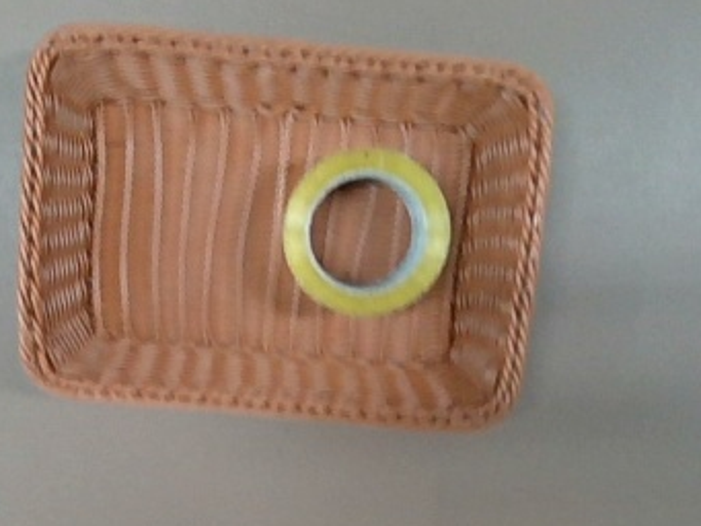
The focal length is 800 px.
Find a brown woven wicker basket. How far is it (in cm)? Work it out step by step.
Location: (169, 138)
Edge pixels: (22, 204), (538, 251)
Span in pixels = √((538 - 22)² + (251 - 204)²) = 518 px
True span ≈ 34.3 cm
Distance = focal length · true span / span in pixels = 800 · 34.3 / 518 = 53.0 cm
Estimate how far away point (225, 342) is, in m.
0.60
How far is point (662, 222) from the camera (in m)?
0.58
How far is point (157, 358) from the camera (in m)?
0.58
